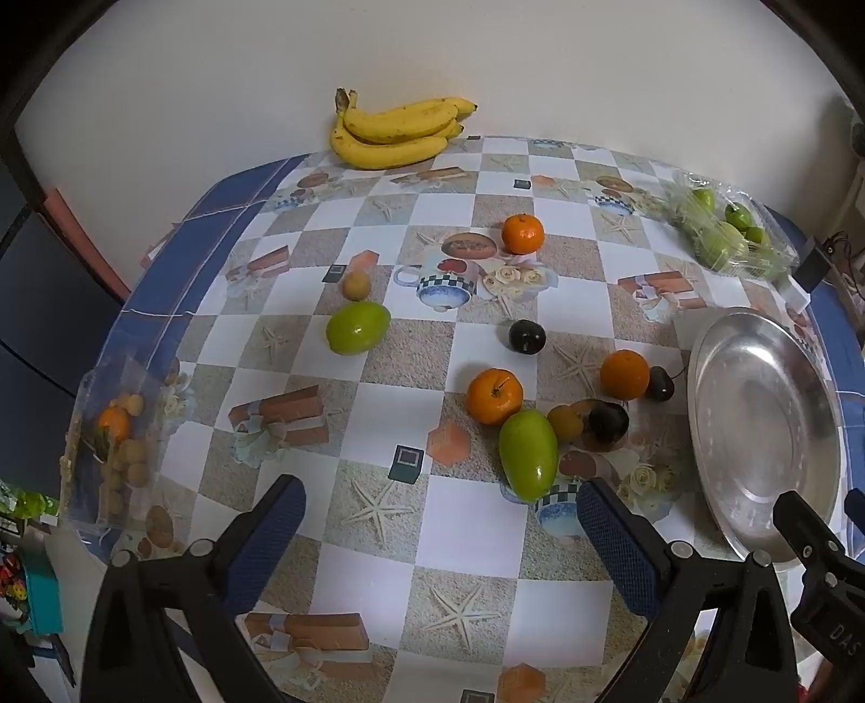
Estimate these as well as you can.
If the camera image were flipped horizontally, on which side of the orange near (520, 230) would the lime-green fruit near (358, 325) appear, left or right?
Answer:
Right.
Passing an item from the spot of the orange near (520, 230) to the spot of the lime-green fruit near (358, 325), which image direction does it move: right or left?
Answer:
Left.
